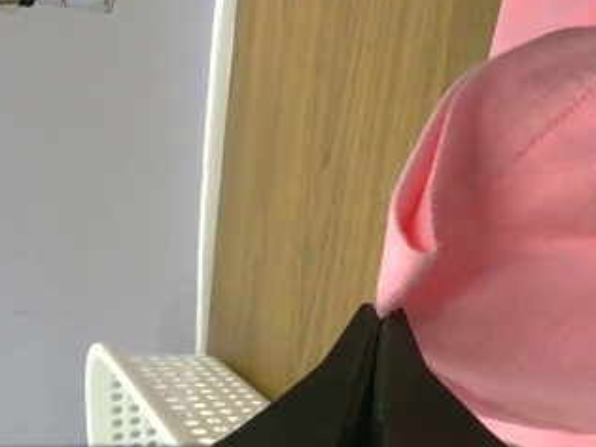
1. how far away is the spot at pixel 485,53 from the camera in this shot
Roughly 27.7 cm.
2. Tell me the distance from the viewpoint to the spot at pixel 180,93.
Approximately 55.2 cm.
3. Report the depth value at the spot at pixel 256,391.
51.5 cm.
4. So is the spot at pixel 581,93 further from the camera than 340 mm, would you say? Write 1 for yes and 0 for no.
0
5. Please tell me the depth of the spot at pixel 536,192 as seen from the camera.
Somewhere near 16.6 cm.
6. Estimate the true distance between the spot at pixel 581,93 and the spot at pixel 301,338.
Best guess: 30.5 cm.
